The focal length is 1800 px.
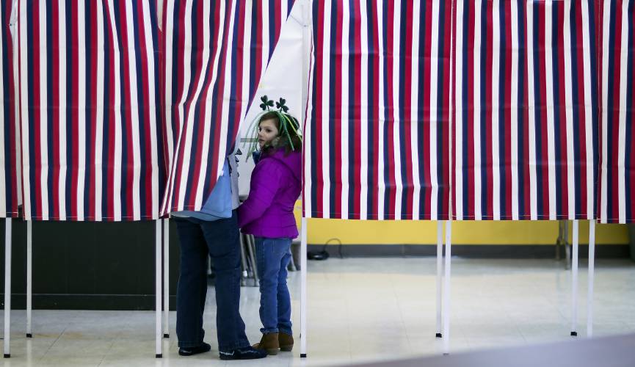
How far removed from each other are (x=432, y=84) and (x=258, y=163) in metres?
0.94

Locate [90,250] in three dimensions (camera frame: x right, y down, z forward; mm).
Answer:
(-1404, 416, 11125)

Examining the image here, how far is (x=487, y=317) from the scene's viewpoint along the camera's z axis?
36.2ft

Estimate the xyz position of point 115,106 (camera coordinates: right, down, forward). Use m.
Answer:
(-0.97, -0.37, 8.68)

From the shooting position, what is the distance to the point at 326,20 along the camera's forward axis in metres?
8.61

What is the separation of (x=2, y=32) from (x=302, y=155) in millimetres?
1584

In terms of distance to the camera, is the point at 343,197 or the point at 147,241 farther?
the point at 147,241

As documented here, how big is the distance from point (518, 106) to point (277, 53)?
1399 millimetres

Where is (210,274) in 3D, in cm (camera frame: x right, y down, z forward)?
(-87, 74, 1453)

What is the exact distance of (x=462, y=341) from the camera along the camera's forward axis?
963cm

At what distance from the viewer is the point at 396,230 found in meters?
17.4

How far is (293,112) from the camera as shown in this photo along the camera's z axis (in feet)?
32.0

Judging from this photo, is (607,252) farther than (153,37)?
Yes

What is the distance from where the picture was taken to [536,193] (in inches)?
356

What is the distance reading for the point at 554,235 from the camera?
56.2 ft

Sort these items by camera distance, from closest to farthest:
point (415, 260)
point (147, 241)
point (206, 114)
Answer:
point (206, 114)
point (147, 241)
point (415, 260)

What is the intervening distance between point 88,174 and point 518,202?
84.4 inches

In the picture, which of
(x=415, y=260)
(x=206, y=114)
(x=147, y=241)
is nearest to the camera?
(x=206, y=114)

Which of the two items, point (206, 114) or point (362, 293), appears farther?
point (362, 293)

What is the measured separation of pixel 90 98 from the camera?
870cm

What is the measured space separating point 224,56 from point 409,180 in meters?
1.14

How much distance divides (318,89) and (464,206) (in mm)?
963

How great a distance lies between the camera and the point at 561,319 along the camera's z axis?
35.9 feet
